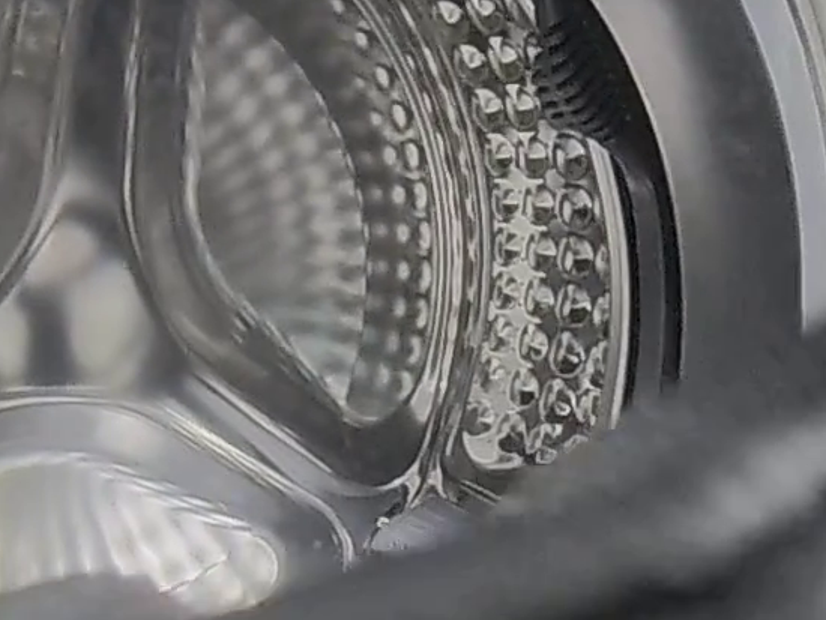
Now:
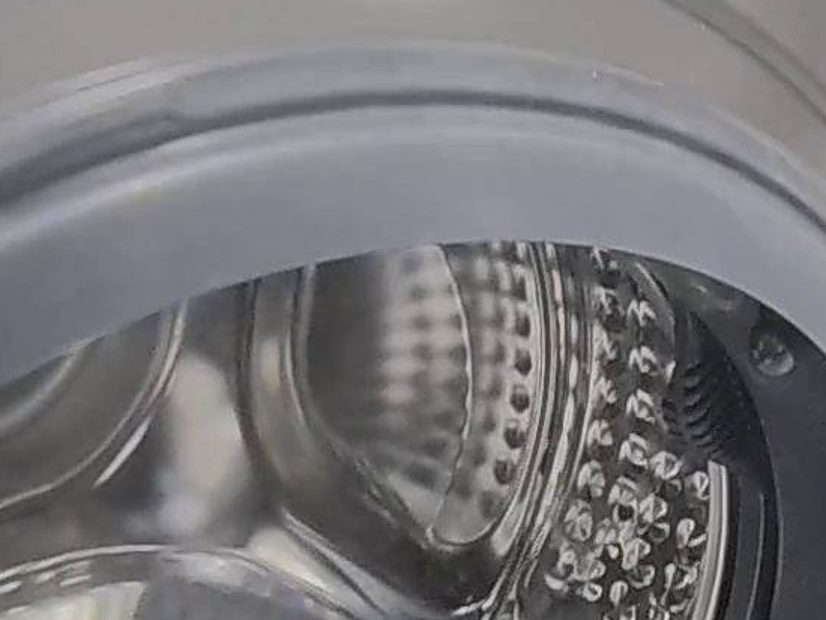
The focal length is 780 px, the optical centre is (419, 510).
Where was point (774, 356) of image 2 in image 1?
out of view
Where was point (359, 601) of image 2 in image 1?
[280, 477]
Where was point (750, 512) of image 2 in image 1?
[644, 215]
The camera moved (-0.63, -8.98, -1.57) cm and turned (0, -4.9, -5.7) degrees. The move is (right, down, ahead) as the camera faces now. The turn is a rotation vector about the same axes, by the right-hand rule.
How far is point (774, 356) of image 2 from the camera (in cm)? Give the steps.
In image 1: out of view, so can't triangulate
Depth by eye ≈ 15.5 cm
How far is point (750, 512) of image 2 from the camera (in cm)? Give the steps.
In image 1: (644, 215)
Lens distortion: too large to triangulate
Depth by eye ≈ 23.9 cm
